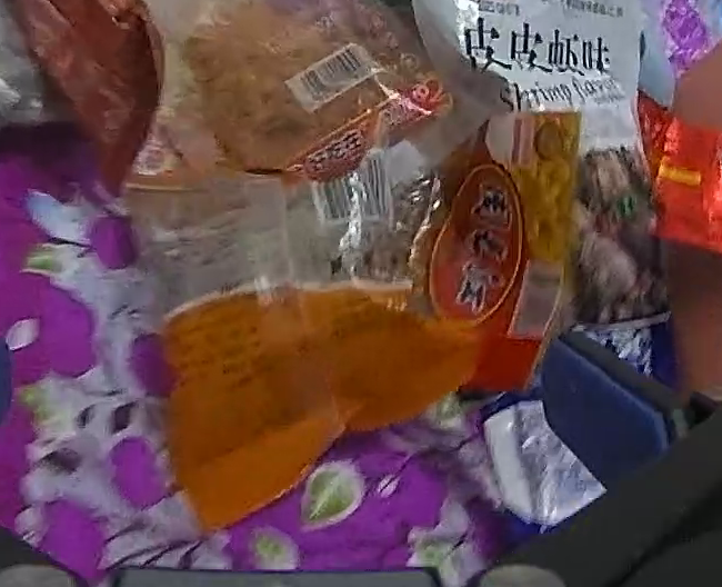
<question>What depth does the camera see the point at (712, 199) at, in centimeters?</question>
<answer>approximately 33.9 cm</answer>
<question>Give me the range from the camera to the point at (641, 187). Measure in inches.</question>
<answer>approximately 11.9 in</answer>
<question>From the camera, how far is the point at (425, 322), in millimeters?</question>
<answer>approximately 232 mm</answer>
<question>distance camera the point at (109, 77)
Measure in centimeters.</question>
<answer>approximately 23.2 cm</answer>
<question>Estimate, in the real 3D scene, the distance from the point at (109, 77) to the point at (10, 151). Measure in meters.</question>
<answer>approximately 0.041 m</answer>
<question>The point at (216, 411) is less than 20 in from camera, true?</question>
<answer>yes</answer>
